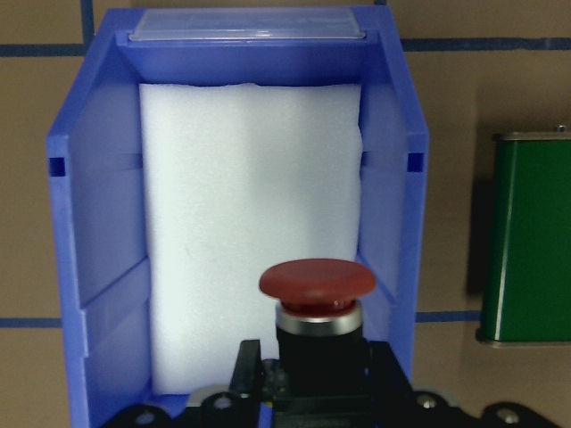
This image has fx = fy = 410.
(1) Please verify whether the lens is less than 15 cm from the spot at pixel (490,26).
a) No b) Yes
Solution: a) No
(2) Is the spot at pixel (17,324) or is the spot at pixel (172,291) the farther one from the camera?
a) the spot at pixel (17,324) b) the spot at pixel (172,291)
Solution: a) the spot at pixel (17,324)
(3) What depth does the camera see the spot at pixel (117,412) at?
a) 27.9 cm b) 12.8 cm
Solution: a) 27.9 cm
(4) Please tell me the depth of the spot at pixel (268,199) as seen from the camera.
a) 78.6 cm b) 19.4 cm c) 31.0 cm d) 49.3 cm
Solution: c) 31.0 cm
